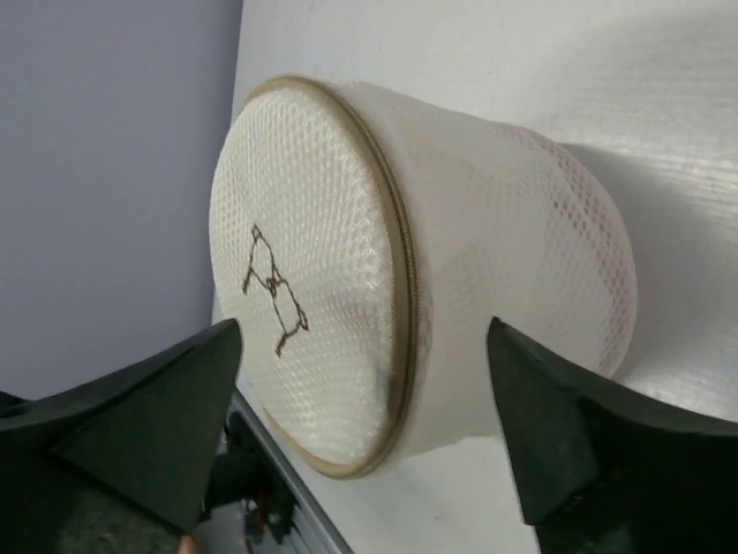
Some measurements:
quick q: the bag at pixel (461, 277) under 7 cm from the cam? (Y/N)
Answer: N
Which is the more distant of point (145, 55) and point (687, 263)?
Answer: point (145, 55)
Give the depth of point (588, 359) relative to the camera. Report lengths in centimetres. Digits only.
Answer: 20.5
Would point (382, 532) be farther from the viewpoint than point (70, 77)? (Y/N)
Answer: N
